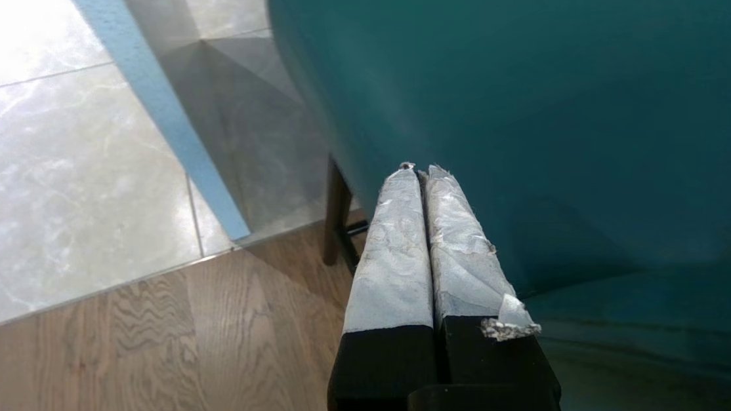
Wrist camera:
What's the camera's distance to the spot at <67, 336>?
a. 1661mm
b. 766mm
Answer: b. 766mm
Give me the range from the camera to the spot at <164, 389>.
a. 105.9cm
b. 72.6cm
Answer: b. 72.6cm
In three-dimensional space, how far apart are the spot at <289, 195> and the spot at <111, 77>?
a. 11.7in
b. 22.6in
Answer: b. 22.6in
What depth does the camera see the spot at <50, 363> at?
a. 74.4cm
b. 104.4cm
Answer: a. 74.4cm
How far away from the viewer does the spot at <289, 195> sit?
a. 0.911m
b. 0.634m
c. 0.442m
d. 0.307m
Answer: a. 0.911m
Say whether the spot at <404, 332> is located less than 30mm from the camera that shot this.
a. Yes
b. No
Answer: b. No
